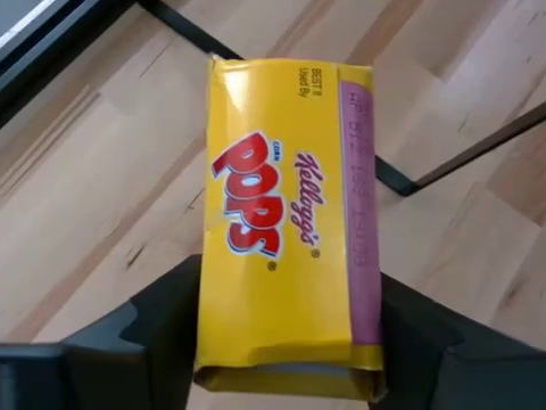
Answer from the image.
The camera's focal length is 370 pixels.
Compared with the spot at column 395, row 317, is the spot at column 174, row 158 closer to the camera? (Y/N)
N

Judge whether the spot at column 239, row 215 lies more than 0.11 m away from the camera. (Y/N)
N

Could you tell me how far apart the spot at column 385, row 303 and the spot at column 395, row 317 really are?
Going straight from the spot at column 385, row 303 to the spot at column 395, row 317 covers 0.004 m.

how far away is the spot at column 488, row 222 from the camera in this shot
The camera depth at the spot at column 488, row 222 is 0.218 m.

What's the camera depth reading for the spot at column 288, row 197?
The photo places the spot at column 288, row 197 at a depth of 0.072 m.

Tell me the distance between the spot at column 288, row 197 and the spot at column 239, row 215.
The estimated distance from the spot at column 239, row 215 to the spot at column 288, row 197 is 0.010 m.

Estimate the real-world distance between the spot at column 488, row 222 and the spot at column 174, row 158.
distance from the spot at column 488, row 222 to the spot at column 174, row 158 is roughly 0.181 m

